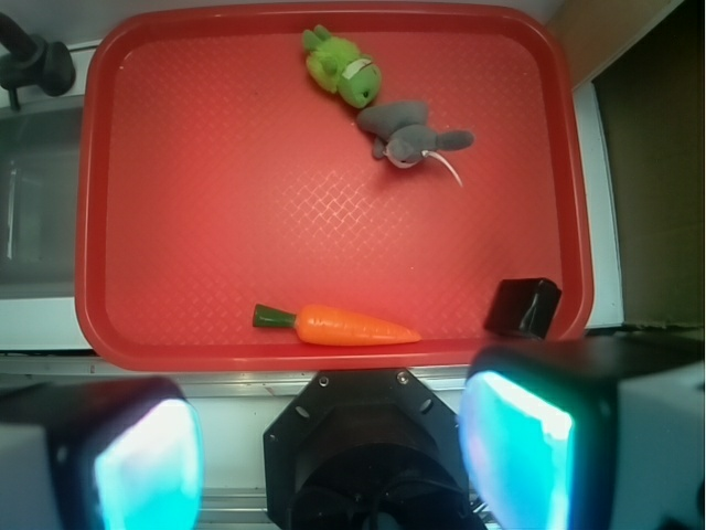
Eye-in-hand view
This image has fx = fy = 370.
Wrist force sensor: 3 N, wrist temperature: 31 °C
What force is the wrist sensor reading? The wrist force sensor reads 3 N.
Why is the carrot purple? It isn't purple, it's orange.
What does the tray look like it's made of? The tray looks like it's made of plastic.
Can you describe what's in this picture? A tray seen from above holds a toy carrot, a green soft toy, a grey soft toy and a small black object, with parts of a gripper at the bottom edge.
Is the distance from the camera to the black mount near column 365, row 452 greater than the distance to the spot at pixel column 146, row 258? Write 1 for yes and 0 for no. 0
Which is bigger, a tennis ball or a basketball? A basketball is bigger than a tennis ball.
